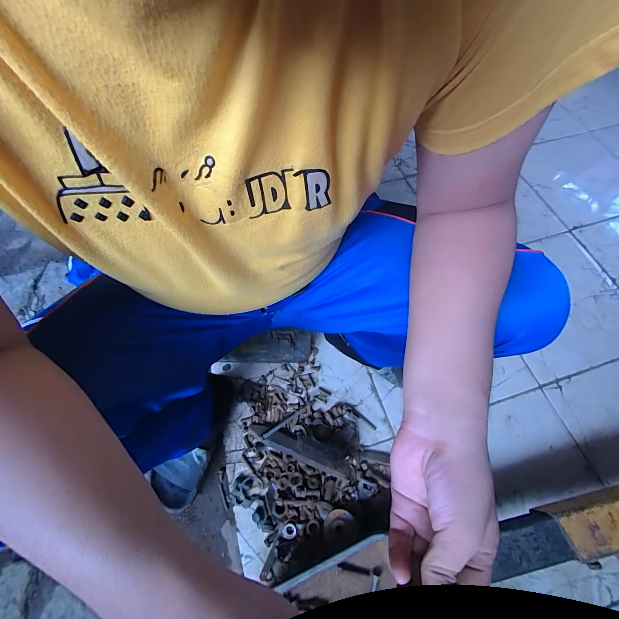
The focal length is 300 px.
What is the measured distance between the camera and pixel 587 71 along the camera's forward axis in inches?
7.01

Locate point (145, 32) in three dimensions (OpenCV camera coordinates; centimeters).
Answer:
(-6.7, -11.4, 12.4)

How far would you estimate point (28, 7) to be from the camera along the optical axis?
0.393ft

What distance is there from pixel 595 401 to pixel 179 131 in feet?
3.303

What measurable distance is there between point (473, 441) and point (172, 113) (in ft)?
0.967

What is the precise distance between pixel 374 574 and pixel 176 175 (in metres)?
0.759

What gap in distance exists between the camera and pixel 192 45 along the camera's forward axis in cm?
13.3

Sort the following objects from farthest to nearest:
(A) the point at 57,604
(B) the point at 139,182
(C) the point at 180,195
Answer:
(A) the point at 57,604
(C) the point at 180,195
(B) the point at 139,182

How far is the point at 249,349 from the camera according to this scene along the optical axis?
0.707 metres

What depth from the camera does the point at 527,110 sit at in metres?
0.192

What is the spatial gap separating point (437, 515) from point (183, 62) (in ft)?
1.029

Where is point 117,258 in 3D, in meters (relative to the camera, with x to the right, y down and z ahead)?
(-0.162, -0.043, 0.253)

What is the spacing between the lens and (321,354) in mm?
813

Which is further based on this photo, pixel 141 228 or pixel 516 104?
pixel 141 228

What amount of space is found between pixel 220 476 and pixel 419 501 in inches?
22.23

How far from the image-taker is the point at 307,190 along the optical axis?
0.709ft

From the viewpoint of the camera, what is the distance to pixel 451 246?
0.294 meters

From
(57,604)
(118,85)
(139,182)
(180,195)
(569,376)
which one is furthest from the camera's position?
(569,376)

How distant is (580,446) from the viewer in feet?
2.272

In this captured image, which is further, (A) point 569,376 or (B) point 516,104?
(A) point 569,376

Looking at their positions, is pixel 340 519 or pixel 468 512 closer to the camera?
pixel 468 512

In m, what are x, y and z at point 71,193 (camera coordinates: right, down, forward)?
(-0.147, -0.071, 0.186)

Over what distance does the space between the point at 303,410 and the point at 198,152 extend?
0.655 metres
